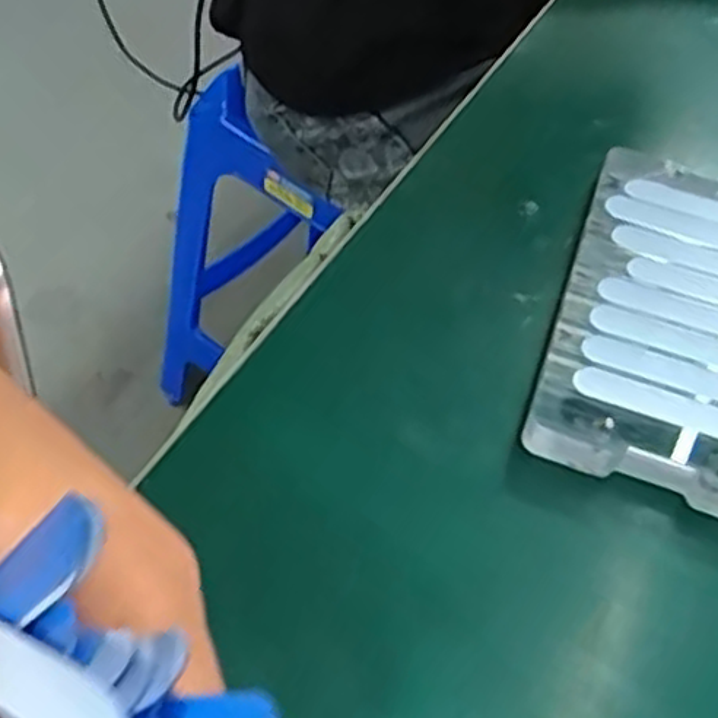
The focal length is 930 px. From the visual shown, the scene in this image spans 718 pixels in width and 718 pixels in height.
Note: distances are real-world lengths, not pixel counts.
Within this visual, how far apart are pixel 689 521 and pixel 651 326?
5.4 centimetres

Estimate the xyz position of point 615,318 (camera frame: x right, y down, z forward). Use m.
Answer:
(0.072, -0.012, 0.260)

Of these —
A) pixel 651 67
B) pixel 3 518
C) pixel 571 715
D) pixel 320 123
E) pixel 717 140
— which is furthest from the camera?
pixel 320 123

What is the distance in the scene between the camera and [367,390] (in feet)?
0.841

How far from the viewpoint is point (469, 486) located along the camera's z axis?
235 mm

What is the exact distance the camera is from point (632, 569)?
0.223 m

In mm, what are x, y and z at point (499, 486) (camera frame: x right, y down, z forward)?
(35, 32, 235)

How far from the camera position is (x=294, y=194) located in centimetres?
79.1

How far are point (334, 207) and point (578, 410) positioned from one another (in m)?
0.543

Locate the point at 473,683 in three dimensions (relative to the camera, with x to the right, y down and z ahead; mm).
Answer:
(25, 70, 204)

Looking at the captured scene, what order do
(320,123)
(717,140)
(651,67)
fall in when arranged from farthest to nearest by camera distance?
(320,123)
(651,67)
(717,140)

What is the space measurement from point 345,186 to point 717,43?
371 millimetres

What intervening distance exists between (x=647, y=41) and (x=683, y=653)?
0.263 meters

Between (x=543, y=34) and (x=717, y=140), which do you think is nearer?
(x=717, y=140)

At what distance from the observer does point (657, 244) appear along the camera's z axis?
27.9cm

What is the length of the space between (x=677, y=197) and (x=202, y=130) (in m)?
0.629

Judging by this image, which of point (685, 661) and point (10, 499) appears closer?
point (10, 499)

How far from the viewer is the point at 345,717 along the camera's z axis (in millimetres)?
197

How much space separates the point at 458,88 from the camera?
627 mm

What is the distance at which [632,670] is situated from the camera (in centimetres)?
20.9

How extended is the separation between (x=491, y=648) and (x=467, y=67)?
1.639 feet

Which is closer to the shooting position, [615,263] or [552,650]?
[552,650]

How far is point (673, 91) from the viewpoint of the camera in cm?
35.6
